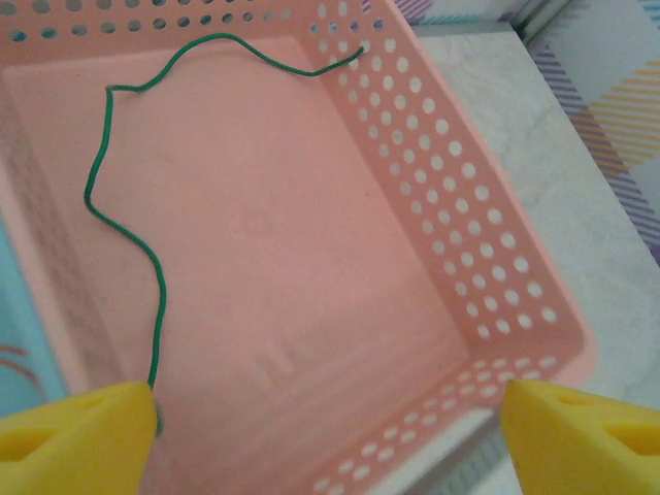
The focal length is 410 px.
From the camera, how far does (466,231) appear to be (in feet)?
0.790

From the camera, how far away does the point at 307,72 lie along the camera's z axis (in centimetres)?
29.0

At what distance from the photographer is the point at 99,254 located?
0.670 ft

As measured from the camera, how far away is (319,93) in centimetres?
29.4

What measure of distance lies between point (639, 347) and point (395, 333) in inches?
9.34

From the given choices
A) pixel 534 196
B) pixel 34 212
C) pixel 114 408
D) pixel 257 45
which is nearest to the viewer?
pixel 114 408

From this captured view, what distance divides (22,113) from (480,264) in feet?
0.875

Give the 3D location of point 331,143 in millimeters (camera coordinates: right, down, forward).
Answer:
(5, -73, 283)

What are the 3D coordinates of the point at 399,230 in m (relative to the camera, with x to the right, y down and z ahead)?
(0.052, -0.013, 0.278)

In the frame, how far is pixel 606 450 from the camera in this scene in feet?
0.201

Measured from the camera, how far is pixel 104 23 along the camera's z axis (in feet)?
0.733

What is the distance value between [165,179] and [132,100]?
2.16 inches

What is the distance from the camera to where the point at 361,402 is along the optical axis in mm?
229

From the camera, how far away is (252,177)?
0.251m

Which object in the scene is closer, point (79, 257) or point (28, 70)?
point (79, 257)

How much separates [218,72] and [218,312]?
16.1 cm

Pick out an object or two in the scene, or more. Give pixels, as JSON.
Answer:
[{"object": "green cable", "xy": [89, 198]}]

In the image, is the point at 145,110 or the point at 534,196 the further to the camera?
the point at 534,196
